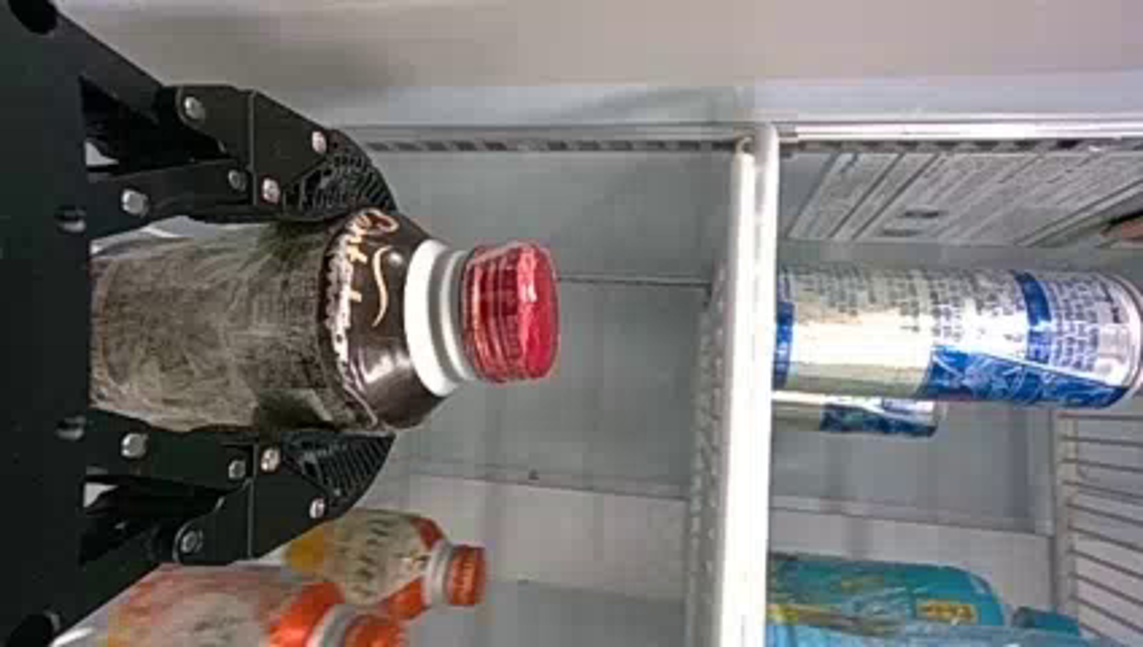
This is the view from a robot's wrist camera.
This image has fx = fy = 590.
To grasp the red cap at pixel (510, 303), what opening width is needed (inches)? Roughly is fine.
1
From where the camera stands, is the orange-capped bottle at pixel (378, 551) or the red-capped bottle at pixel (276, 324) closer?
red-capped bottle
In this picture, how far from the camera is the red cap at pixel (510, 303) (inches)? Roughly is fine.
5
